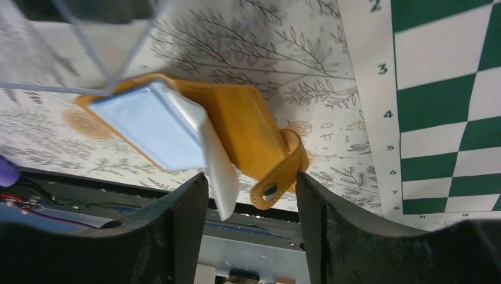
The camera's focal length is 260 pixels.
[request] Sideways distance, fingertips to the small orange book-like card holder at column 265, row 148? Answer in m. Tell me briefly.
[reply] 0.009 m to the right, more or less.
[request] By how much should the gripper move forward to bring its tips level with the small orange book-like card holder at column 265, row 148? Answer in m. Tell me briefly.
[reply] 0.019 m or so.
